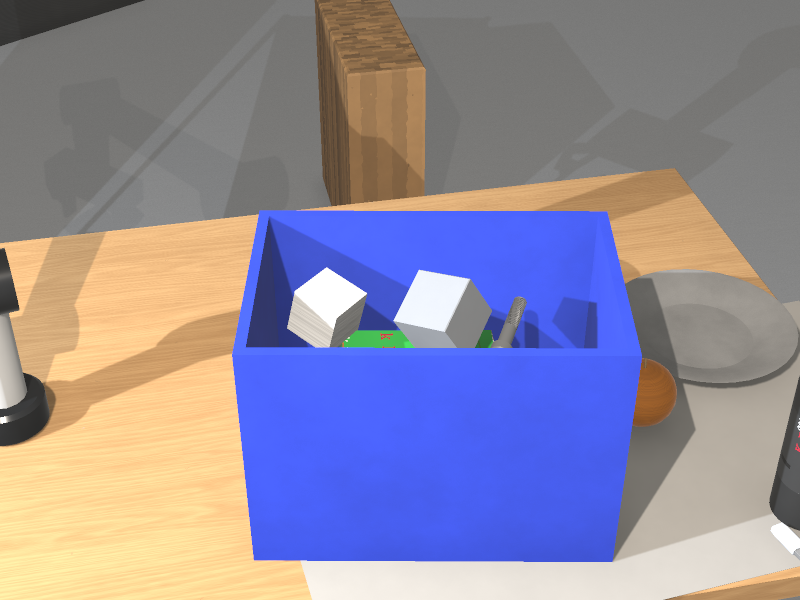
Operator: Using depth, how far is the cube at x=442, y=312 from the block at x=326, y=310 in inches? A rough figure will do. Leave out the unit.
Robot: 4
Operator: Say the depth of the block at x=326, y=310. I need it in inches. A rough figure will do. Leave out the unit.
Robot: 39
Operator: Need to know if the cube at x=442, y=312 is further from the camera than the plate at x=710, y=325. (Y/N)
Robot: N.
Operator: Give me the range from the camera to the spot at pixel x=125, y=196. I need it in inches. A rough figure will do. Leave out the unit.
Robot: 120
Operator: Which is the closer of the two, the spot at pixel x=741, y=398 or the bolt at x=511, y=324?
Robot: bolt at x=511, y=324
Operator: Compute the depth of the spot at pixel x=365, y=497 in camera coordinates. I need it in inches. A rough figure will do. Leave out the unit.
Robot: 39
